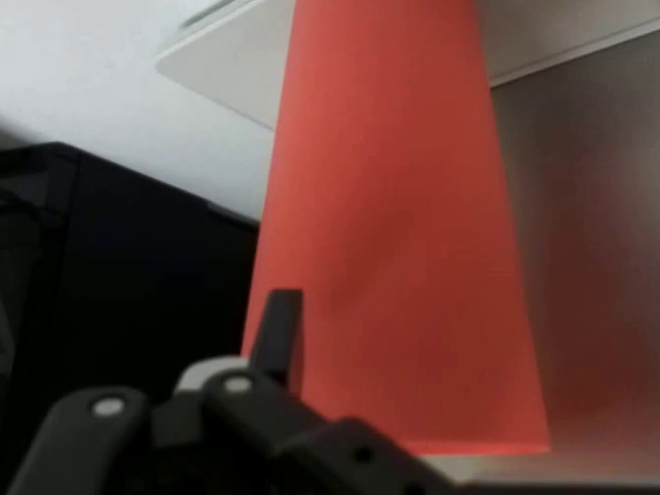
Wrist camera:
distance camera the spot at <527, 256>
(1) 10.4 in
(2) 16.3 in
(1) 10.4 in
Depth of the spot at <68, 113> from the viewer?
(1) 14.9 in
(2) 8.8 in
(1) 14.9 in
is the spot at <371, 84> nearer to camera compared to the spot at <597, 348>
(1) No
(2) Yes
(2) Yes
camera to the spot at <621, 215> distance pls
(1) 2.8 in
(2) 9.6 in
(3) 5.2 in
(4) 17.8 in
(2) 9.6 in
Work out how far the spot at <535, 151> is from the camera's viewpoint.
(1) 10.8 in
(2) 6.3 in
(1) 10.8 in
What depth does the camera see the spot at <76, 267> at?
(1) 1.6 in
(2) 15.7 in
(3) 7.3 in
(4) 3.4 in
(2) 15.7 in
